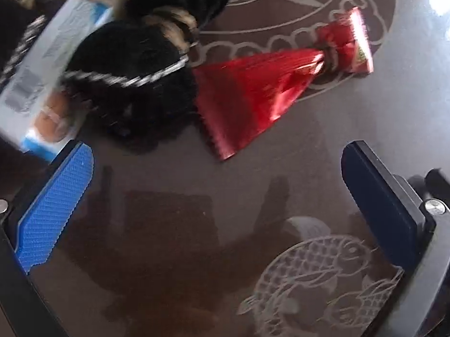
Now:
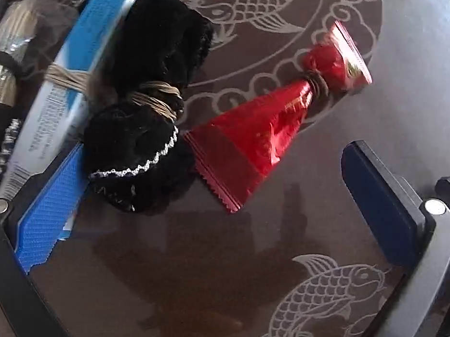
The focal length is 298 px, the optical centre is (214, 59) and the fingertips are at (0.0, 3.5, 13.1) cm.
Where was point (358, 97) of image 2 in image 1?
[360, 81]
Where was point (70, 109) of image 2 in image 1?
[96, 21]
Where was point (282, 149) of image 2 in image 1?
[284, 108]
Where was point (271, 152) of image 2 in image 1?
[275, 107]
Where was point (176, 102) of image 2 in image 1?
[189, 33]
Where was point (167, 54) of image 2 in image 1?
out of view
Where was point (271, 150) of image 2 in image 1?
[275, 106]
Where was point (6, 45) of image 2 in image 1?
out of view
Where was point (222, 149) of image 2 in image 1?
[230, 91]
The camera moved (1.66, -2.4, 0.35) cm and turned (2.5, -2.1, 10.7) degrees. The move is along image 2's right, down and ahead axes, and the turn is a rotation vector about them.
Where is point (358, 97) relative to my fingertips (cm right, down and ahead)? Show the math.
Match in image 1: (360, 81)
Lens distortion: too large to triangulate
Depth ≈ 17.4 cm
Right of the camera ≈ 9.2 cm
Down from the camera ≈ 2.4 cm
From the fingertips = (right, down, depth) - fingertips = (9.2, 2.4, 17.4) - (0.0, 3.5, 13.1) = (9.2, -1.1, 4.3) cm
Between the fingers? no
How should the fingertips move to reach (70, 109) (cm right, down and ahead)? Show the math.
Match in image 1: (96, 21)
Lens distortion: too large to triangulate
Depth ≈ 12.2 cm
Right of the camera ≈ -6.5 cm
Down from the camera ≈ 2.3 cm
From the fingertips = (right, down, depth) - fingertips = (-6.5, 2.3, 12.2) - (0.0, 3.5, 13.1) = (-6.5, -1.2, -0.9) cm
Between the fingers? no
